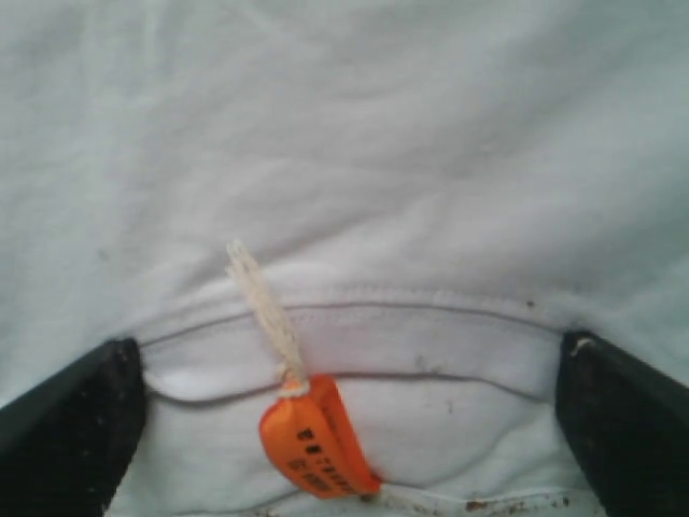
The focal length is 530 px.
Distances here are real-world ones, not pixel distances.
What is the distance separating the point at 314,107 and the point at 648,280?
0.265 feet

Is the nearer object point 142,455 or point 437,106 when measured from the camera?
point 437,106

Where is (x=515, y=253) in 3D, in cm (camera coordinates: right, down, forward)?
(3.7, 0.4, 11.3)

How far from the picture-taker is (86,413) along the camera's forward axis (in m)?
0.097

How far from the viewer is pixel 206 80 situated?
10.0 centimetres

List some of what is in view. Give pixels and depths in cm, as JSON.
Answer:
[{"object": "orange neck tag", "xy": [318, 436], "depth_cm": 10.1}, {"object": "ribbed collar", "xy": [377, 335], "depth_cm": 12.0}]

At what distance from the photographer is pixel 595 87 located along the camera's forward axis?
10.1 cm

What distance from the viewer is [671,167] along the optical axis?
0.107 metres

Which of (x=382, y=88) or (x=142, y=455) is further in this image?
(x=142, y=455)

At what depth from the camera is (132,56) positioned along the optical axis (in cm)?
9.9

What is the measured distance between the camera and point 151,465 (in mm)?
133

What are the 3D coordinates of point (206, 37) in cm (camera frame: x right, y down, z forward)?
(-2.5, -3.6, 9.8)

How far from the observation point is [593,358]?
0.103 meters

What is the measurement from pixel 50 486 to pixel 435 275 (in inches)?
3.14

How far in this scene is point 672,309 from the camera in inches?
4.67

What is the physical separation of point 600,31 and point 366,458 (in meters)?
0.104

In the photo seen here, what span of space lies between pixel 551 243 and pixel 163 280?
0.083 meters
